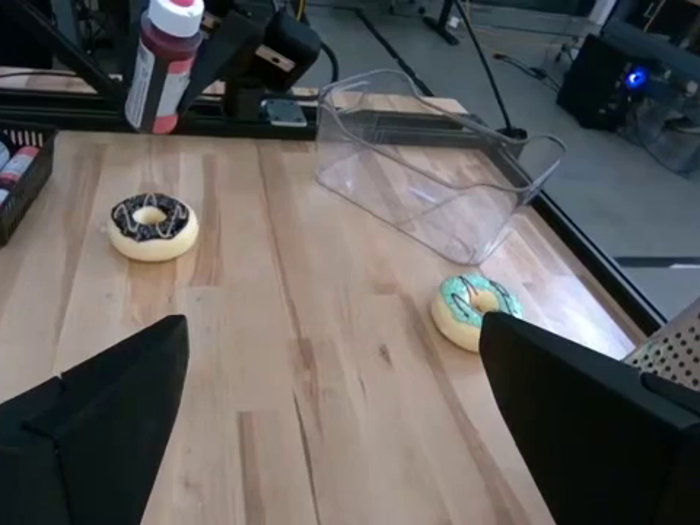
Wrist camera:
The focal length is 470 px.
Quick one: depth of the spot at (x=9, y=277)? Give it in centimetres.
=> 37.9 centimetres
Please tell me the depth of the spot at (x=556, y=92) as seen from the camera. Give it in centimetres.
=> 377.6 centimetres
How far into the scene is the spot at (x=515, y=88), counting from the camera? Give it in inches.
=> 145.1 inches
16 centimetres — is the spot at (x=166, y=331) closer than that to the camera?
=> yes
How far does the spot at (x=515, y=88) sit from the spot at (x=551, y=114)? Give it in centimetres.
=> 43.8 centimetres
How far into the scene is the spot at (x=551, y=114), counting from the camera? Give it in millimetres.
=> 3394 millimetres
